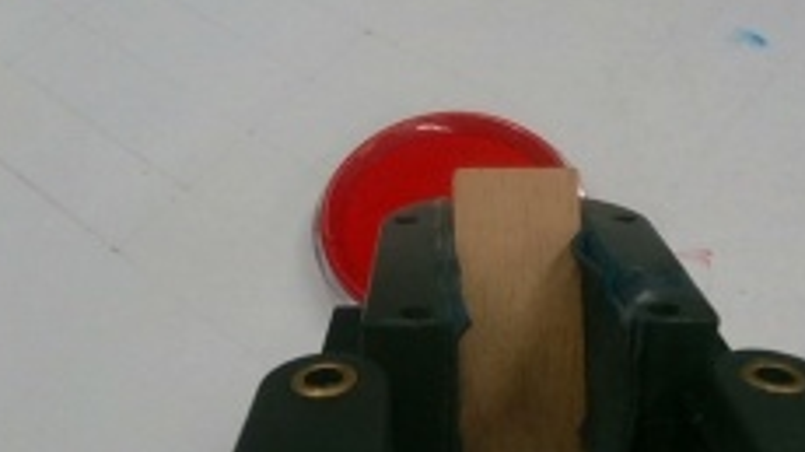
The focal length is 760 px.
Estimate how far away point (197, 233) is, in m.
0.241
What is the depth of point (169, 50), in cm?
28.2
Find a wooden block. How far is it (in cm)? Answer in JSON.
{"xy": [516, 204], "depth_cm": 9.9}
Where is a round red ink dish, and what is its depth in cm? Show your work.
Location: (400, 166)
Endpoints: (319, 250), (508, 123)
Size in the image = sqrt((508 - 319)**2 + (250 - 123)**2) = 228 px
Real size ~ 7.1 cm
Depth = focal length * real size / size in the image = 760 * 7.1 / 228 = 23.7 cm
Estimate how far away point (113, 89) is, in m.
0.273
